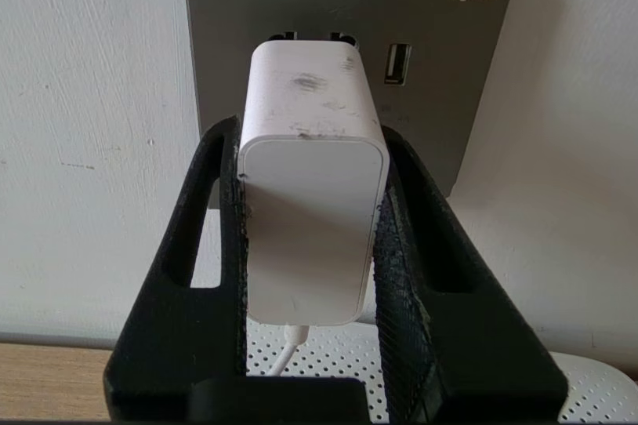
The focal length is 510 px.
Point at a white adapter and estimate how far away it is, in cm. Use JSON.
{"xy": [313, 223], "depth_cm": 11.1}
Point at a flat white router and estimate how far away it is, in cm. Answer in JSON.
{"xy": [603, 394], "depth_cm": 19.7}
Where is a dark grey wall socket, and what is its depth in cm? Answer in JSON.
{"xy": [447, 64], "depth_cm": 14.0}
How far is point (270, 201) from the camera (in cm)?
10.7
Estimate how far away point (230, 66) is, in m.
0.144
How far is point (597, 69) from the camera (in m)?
0.146
